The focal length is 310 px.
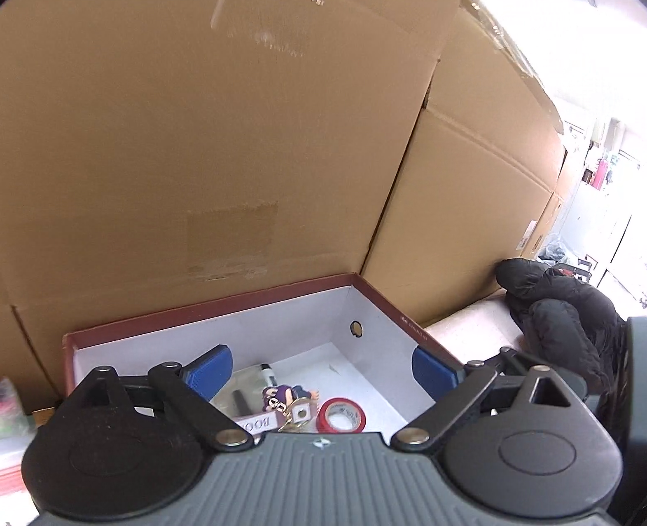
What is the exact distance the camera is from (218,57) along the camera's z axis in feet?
0.45

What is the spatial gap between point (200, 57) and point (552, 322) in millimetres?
609

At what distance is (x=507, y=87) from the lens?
31.4cm

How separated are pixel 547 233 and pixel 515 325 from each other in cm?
56.2

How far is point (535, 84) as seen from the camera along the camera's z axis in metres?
0.35

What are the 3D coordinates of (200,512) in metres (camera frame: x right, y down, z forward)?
(-0.021, 0.042, 0.036)

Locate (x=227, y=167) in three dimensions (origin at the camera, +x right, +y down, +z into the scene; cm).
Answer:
(-6.2, -6.2, 18.7)

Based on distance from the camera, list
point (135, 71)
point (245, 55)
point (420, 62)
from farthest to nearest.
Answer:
point (420, 62) > point (245, 55) > point (135, 71)

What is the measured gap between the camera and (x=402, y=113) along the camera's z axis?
0.25 m

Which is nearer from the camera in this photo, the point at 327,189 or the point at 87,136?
the point at 87,136

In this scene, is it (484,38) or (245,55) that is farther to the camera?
(484,38)

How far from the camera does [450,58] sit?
23.6 cm

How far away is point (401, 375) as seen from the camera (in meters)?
0.30

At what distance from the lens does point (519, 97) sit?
34.4 centimetres

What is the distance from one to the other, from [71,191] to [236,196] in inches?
4.42

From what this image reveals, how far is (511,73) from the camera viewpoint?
30.4cm

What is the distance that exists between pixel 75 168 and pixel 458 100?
0.35 meters

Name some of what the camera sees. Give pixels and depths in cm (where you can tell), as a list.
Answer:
- red tape roll (341, 416): 29.1 cm
- gold ring (286, 402)
- black jacket (564, 316): 43.0 cm
